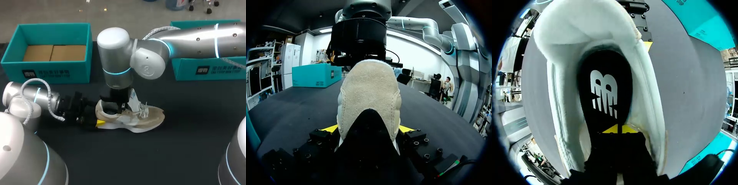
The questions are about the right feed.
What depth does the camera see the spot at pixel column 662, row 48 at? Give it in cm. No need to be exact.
about 12 centimetres
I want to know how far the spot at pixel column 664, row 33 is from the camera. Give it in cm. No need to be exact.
about 11 centimetres
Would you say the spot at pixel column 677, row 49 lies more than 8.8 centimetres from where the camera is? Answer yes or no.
yes
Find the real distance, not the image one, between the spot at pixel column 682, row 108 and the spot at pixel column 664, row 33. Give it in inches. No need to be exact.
about 6 inches
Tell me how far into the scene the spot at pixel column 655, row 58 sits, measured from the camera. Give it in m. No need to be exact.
about 0.12 metres
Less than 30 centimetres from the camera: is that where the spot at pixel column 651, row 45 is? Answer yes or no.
yes
